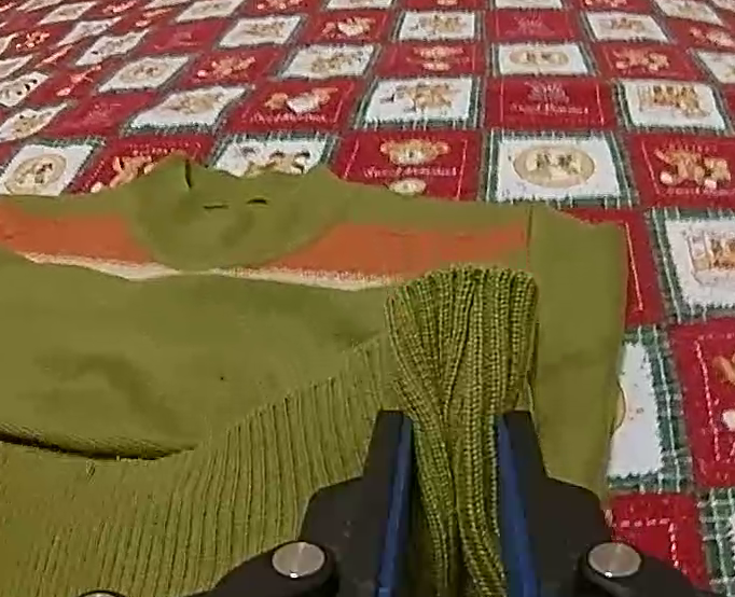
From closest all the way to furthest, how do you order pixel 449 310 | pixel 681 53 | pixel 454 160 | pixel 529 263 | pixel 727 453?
pixel 449 310 < pixel 727 453 < pixel 529 263 < pixel 454 160 < pixel 681 53

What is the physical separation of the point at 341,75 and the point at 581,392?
0.385 metres

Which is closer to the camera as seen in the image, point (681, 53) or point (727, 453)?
point (727, 453)

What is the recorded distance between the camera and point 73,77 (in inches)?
24.85

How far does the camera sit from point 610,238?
0.303 meters

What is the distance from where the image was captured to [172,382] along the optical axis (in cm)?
26.4

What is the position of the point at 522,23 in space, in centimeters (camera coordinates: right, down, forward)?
(15.2, -27.8, 61.8)

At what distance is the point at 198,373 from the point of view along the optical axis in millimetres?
269

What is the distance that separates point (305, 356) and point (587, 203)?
7.60 inches

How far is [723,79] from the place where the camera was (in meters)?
0.493

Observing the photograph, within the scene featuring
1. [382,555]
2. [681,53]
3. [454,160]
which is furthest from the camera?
[681,53]

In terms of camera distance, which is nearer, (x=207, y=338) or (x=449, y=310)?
(x=449, y=310)

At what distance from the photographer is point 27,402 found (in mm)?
260

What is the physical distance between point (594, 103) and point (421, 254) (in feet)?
0.712

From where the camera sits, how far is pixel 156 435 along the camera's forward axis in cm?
24.3

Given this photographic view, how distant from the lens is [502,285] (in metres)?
0.143

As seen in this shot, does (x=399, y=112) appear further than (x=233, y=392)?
Yes

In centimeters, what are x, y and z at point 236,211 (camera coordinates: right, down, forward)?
(-7.8, -5.0, 38.4)

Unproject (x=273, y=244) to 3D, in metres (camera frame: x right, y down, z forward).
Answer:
(-0.051, -0.029, 0.358)

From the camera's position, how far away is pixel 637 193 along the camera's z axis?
369mm

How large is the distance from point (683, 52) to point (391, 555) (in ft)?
1.971

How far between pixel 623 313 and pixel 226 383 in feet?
0.563

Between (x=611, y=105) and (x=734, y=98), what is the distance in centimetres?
11.3
